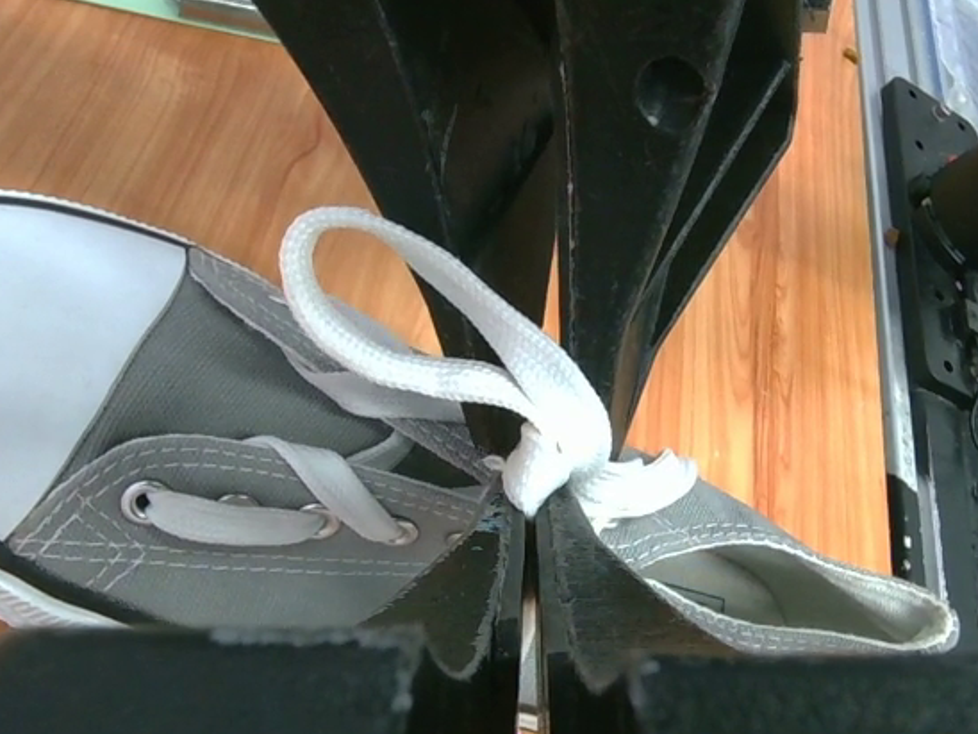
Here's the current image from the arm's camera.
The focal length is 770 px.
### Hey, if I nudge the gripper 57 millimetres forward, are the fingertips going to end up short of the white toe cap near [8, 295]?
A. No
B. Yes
A

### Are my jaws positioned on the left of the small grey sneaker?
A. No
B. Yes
A

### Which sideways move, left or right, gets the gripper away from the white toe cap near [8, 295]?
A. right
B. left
A

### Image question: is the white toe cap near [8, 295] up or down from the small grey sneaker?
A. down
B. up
B

